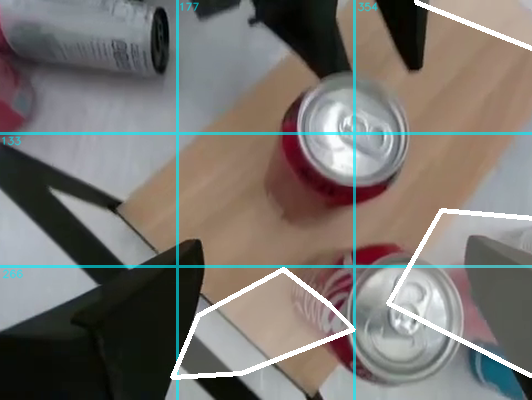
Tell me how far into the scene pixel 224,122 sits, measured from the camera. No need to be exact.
29 centimeters

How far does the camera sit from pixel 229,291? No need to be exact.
27 centimeters

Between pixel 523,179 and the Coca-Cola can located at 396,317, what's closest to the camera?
the Coca-Cola can located at 396,317

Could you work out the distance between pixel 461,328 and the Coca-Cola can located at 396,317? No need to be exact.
3 centimeters

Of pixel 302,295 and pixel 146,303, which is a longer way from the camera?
pixel 302,295

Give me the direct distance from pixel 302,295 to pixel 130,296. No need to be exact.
16 centimeters

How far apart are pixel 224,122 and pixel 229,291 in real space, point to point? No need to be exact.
13 centimeters

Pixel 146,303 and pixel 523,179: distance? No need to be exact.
40 centimeters

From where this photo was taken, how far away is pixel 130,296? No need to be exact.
7 centimeters

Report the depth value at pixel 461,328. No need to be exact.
15 centimeters

